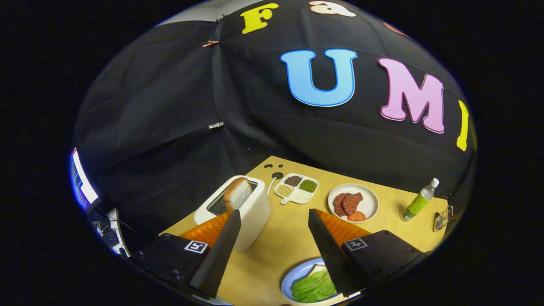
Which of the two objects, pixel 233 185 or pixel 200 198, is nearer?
pixel 233 185

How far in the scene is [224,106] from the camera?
30.83 inches

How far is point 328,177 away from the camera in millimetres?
596

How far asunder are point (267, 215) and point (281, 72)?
26.45 inches

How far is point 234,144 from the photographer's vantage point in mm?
906

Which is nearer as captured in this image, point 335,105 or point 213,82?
point 335,105

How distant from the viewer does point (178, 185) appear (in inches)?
25.97

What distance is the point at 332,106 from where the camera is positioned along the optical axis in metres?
0.503

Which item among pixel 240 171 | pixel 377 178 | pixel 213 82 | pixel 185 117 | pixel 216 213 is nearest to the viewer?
pixel 216 213

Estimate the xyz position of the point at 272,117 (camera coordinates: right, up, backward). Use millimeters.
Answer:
(-20, 247, -704)

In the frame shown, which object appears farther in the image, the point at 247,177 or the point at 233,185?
the point at 247,177

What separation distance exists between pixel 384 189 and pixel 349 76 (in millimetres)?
561

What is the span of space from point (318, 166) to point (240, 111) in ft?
1.937

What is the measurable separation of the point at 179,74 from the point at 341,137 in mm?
925

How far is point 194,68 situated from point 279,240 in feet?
3.399

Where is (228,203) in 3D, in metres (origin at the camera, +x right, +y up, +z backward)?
(-0.101, -0.109, -0.273)

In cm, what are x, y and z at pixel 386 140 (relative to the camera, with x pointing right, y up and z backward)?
(45.2, 8.8, -43.6)

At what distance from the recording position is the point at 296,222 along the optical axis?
0.406 meters

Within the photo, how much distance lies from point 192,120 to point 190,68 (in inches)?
14.98

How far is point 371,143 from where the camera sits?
486mm

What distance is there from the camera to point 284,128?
0.699 metres

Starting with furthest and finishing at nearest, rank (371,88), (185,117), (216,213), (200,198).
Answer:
(200,198), (185,117), (371,88), (216,213)

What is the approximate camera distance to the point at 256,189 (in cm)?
34.2
